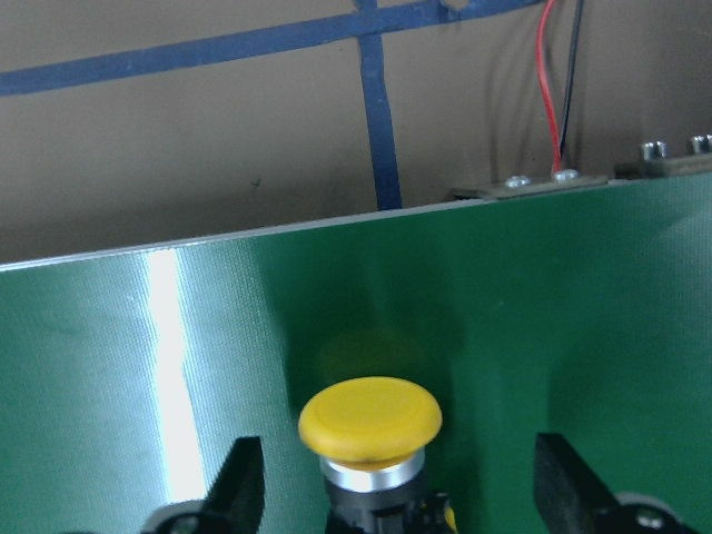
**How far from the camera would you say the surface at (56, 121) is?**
approximately 22.3 centimetres

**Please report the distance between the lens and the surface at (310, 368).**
approximately 16.5 centimetres

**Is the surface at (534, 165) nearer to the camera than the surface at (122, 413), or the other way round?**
the surface at (122, 413)

